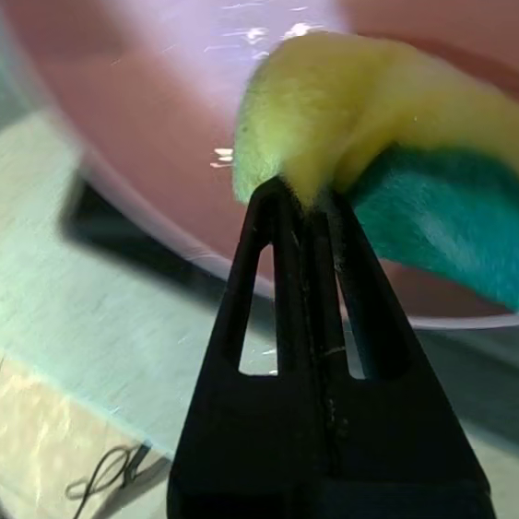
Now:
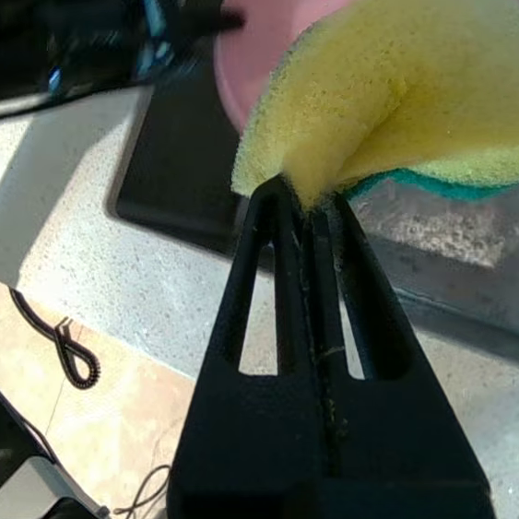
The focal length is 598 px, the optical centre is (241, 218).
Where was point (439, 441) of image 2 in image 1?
on the gripper
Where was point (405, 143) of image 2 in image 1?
moved
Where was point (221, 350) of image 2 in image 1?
on the gripper
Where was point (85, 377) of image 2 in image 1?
hidden
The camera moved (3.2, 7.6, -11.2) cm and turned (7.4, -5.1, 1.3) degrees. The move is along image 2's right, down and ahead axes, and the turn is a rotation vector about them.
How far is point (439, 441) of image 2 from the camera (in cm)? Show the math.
Same point in image 1: it moves with the camera, so can't triangulate
Depth: about 7.4 cm
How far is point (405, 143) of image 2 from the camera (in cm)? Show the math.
Same point in image 1: it moved, so can't triangulate
Depth: about 12.1 cm
